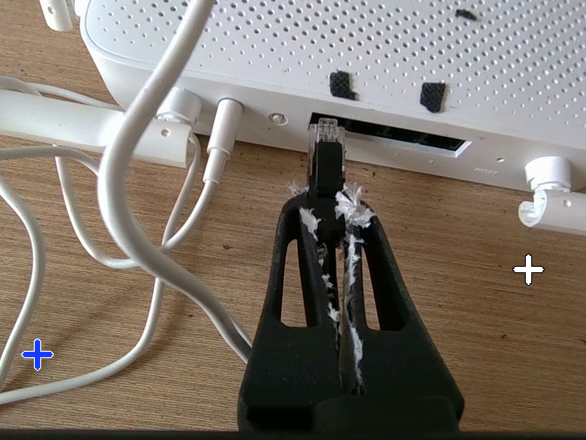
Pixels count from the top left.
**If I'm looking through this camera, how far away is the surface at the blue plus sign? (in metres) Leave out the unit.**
0.128

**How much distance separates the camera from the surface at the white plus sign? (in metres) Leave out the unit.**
0.154

